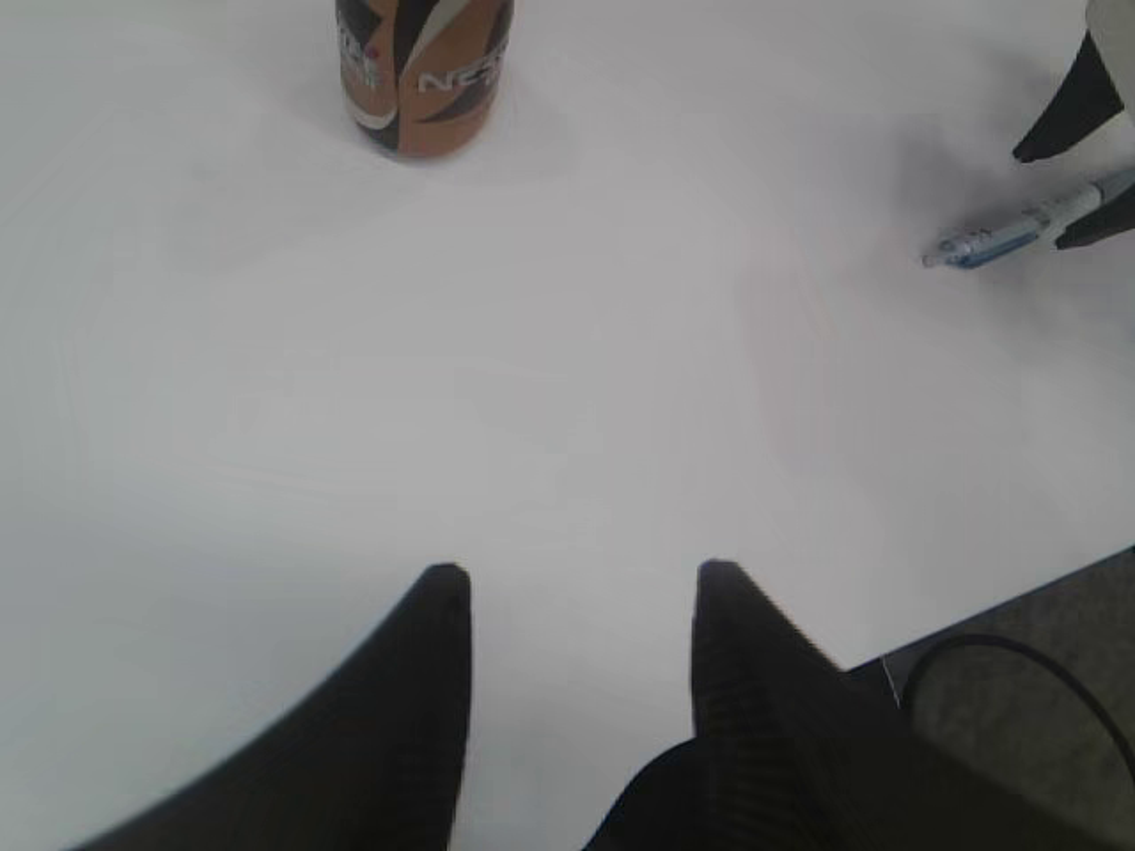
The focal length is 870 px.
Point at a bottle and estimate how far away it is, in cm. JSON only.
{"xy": [419, 61], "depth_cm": 27.5}
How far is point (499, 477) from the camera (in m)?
0.329
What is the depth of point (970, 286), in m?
0.387
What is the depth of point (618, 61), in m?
0.371
